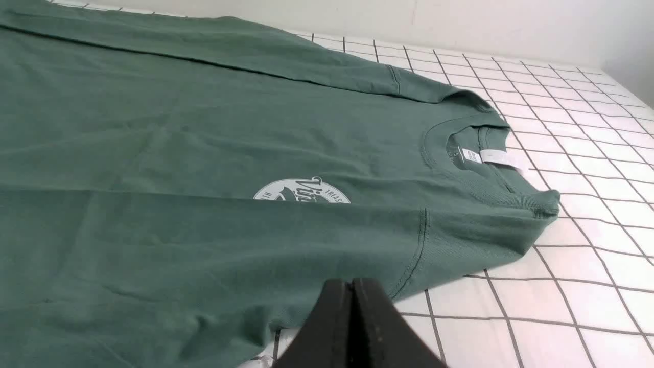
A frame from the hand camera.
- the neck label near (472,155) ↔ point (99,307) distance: 346 mm
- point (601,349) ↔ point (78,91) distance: 491 mm
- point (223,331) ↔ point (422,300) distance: 125 mm
